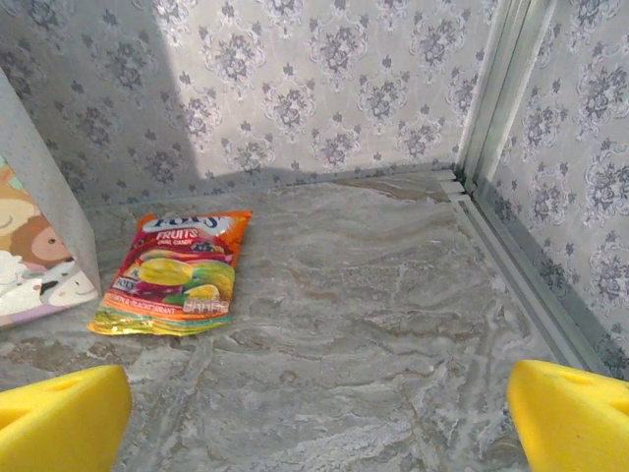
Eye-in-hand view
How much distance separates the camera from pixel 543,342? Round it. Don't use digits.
thirty-five centimetres
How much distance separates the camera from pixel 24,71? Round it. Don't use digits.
forty centimetres
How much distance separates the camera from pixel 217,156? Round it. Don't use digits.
fifty centimetres
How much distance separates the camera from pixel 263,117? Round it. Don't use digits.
forty-seven centimetres
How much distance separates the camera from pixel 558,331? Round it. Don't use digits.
thirty-six centimetres
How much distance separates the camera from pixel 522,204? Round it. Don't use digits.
forty-eight centimetres
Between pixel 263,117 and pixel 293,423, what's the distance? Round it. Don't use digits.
thirty-four centimetres
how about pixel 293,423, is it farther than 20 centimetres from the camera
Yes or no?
yes
